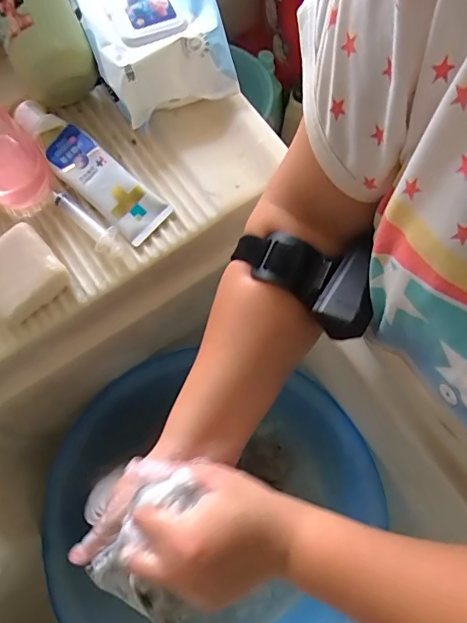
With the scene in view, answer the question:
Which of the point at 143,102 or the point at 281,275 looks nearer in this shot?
the point at 281,275

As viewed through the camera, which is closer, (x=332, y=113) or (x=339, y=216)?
(x=332, y=113)

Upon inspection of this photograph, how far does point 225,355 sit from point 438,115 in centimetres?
17.7

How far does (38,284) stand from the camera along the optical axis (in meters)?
0.367

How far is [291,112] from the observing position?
4.866ft

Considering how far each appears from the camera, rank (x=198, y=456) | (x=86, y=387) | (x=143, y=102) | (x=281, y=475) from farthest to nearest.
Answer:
(x=281, y=475) → (x=86, y=387) → (x=143, y=102) → (x=198, y=456)

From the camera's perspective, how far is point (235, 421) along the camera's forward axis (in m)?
0.300

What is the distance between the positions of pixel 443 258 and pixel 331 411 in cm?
29.8

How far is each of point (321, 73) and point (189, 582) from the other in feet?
0.975

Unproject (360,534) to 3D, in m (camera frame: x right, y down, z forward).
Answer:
(0.079, 0.140, 0.259)

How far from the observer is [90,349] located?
426mm

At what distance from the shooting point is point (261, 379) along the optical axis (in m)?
0.301

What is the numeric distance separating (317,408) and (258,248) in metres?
0.242

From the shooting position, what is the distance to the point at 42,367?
40.6 cm

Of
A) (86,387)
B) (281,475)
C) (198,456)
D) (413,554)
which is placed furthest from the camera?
(281,475)

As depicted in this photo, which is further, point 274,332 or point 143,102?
point 143,102

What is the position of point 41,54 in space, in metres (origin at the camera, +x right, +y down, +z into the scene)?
(-0.160, -0.210, 0.393)

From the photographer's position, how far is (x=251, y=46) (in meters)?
1.644

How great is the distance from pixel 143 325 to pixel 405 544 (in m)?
0.304

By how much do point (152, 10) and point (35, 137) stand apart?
6.12 inches

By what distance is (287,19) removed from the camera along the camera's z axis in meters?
1.451

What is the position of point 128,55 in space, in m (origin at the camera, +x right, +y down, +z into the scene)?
(-0.093, -0.220, 0.413)

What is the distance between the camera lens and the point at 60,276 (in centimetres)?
37.5
